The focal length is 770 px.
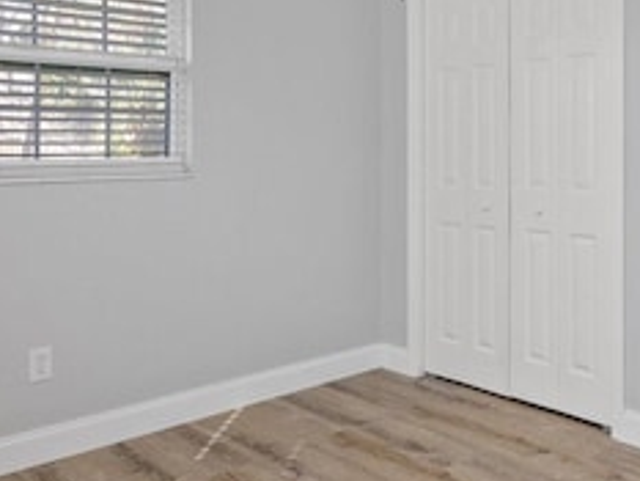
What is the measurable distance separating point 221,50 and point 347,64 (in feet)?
2.51

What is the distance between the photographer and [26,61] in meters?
3.30

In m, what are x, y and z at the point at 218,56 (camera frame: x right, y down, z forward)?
(-0.46, -0.88, 3.74)

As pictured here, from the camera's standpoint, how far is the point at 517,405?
12.3 ft

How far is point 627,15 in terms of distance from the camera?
2989 mm

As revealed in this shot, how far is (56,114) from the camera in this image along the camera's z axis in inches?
134

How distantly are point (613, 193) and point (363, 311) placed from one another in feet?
5.67

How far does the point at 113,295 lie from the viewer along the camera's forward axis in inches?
142

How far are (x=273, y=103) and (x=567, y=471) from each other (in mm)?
2197

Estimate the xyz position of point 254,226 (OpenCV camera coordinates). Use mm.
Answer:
(-292, -87, 3981)

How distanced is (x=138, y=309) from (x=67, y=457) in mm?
627

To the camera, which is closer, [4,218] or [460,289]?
[4,218]

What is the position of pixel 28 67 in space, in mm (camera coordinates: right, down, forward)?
(-1127, -713, 3321)

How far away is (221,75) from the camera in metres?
3.76

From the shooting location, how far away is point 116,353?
3650 millimetres

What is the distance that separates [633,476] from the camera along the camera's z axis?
2.89 m

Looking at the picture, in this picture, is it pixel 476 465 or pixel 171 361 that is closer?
pixel 476 465

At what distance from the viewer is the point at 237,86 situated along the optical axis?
383 cm

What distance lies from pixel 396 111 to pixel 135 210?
1.49m

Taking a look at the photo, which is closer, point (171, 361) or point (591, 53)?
point (591, 53)

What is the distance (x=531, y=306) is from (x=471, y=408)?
0.56 meters
